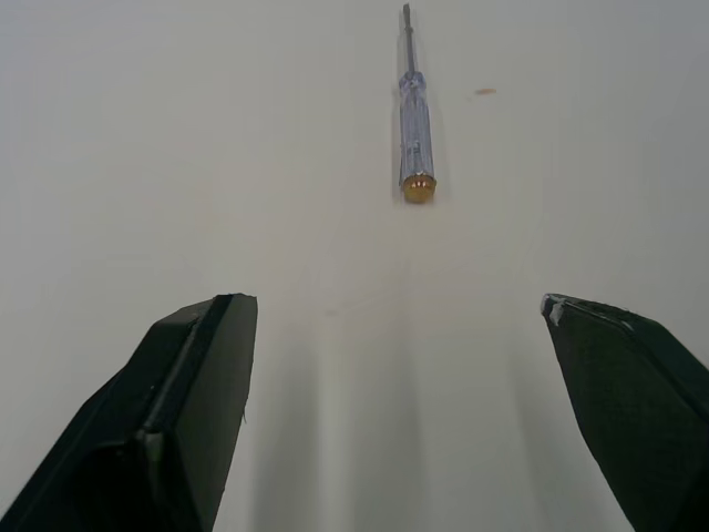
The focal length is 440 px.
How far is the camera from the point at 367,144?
0.200m

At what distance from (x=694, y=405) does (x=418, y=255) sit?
11.8 cm

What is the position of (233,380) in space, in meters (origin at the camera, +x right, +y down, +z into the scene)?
(-0.023, 0.021, 0.081)

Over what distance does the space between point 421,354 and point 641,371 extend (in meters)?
0.089

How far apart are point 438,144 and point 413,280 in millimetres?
72

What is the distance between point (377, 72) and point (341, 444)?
0.177 metres

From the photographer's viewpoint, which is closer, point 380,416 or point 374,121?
point 380,416

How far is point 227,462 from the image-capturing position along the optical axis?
3.03 inches

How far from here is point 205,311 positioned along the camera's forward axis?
3.07 inches

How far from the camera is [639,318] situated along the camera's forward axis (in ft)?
0.248

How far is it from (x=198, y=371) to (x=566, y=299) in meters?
0.074

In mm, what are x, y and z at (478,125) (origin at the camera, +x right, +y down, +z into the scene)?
(57, -67, 207)

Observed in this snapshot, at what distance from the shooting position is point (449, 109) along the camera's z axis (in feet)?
0.695

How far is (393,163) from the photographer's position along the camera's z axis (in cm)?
19.5

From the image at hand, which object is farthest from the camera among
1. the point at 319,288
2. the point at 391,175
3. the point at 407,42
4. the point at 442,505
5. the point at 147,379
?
the point at 407,42

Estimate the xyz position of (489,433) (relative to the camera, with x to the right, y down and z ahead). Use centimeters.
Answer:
(4.2, 5.4, 14.0)

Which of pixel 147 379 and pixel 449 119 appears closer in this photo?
pixel 147 379

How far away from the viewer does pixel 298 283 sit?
165mm

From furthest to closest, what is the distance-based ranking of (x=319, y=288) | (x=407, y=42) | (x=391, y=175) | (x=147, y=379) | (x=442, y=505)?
1. (x=407, y=42)
2. (x=391, y=175)
3. (x=319, y=288)
4. (x=442, y=505)
5. (x=147, y=379)

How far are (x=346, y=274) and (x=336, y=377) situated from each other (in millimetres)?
39

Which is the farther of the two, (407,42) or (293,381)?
(407,42)

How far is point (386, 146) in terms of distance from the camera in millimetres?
200

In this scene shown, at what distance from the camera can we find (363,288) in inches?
6.50
